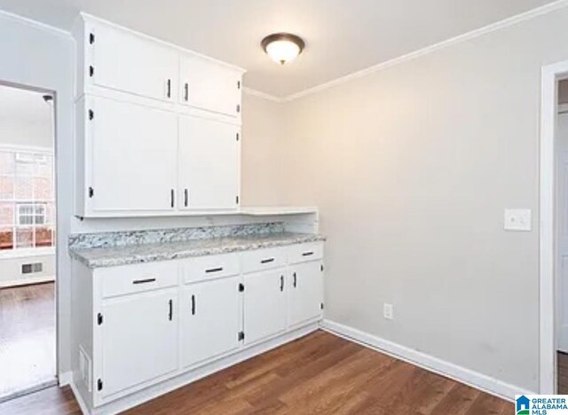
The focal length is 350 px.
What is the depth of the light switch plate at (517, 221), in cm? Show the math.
Edge pixels: (503, 220), (531, 220)
Actual size ~ 17.9 cm
Size in pixels = 531 - 503 = 28 px
Depth = focal length * actual size / size in pixels = 350 * 17.9 / 28 = 223.7 cm
